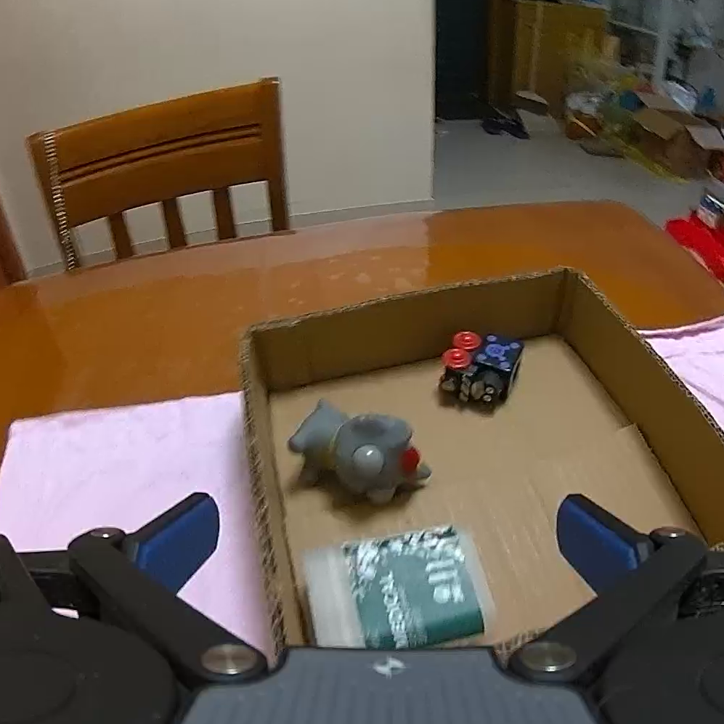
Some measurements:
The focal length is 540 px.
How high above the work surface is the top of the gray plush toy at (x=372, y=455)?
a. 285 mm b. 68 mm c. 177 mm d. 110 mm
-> b.
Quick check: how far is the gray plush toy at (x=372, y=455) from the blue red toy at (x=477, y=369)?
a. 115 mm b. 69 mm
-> a.
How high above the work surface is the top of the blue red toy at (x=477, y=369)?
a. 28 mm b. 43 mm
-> b.
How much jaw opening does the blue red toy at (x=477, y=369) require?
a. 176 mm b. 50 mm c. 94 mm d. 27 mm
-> b.
